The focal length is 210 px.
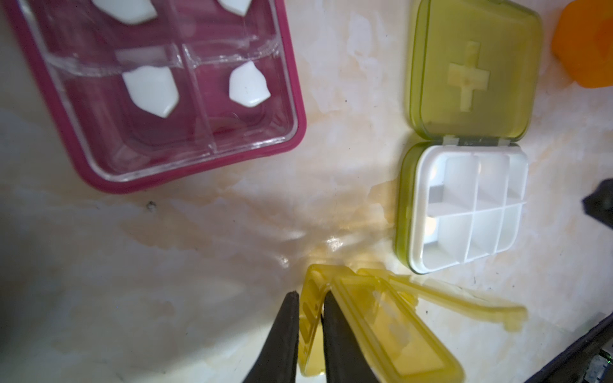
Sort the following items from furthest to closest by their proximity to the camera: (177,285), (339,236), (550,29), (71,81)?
1. (550,29)
2. (339,236)
3. (177,285)
4. (71,81)

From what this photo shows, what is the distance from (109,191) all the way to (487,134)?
0.183 m

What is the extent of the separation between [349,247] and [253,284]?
51 mm

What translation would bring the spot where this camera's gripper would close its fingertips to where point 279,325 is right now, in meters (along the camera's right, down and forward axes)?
(-0.010, -0.005, -0.021)

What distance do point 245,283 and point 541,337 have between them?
322mm

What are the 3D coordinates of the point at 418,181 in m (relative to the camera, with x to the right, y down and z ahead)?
(0.057, -0.002, 0.110)

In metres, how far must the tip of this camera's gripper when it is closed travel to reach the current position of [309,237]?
0.028

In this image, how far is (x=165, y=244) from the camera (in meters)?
0.081

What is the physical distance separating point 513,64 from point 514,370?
10.55 inches

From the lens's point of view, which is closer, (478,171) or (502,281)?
(478,171)

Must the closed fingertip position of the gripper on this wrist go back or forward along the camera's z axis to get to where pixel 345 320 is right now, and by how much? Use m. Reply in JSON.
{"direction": "back", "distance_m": 0.021}

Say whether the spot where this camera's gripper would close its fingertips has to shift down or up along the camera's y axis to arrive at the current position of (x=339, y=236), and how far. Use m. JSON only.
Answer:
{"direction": "up", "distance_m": 0.026}

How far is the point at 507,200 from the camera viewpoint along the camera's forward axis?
0.443ft

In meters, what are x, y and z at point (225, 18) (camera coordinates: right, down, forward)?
(-0.027, -0.051, 0.069)

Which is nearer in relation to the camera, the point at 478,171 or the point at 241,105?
the point at 241,105

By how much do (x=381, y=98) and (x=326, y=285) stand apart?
8.6 centimetres

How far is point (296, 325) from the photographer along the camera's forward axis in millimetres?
76

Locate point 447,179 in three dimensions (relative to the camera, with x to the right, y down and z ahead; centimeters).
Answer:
(8.6, -0.4, 13.2)

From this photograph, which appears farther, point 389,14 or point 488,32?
point 488,32

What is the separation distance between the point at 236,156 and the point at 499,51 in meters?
0.167

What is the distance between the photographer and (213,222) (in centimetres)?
8.6

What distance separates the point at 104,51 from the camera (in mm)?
59

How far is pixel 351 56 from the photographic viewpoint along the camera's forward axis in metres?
0.097

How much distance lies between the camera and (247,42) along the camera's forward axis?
7.2 centimetres

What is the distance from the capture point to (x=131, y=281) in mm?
78

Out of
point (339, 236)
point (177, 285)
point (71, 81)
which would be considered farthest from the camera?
point (339, 236)

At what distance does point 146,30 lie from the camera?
6.2cm
